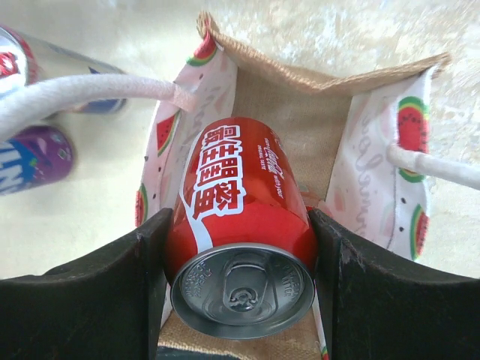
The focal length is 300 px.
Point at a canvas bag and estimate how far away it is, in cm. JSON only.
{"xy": [337, 127], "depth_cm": 29.6}
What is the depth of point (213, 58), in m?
0.18
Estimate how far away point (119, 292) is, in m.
0.08
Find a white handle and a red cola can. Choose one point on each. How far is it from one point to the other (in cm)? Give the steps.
White handle: pixel (39, 100), depth: about 9.1 cm
Red cola can: pixel (241, 251), depth: about 10.1 cm
Gap across the image: about 8.0 cm
Depth gap = 10.1 - 9.1 = 1.0 cm
Distance = sqrt(gap across the image^2 + depth gap^2) = sqrt(8.0^2 + 1.0^2) = 8.1 cm
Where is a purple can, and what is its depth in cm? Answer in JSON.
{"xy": [37, 157], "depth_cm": 27.8}
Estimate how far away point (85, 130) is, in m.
0.33
